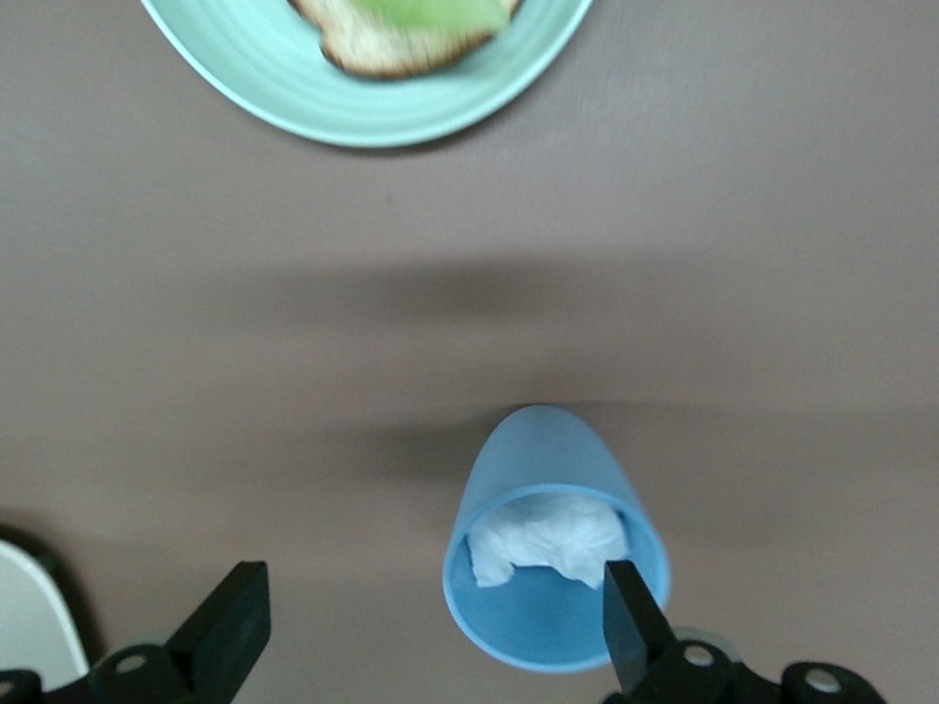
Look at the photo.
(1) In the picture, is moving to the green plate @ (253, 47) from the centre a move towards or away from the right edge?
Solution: Away from
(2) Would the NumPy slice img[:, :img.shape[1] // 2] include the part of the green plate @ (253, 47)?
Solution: Yes
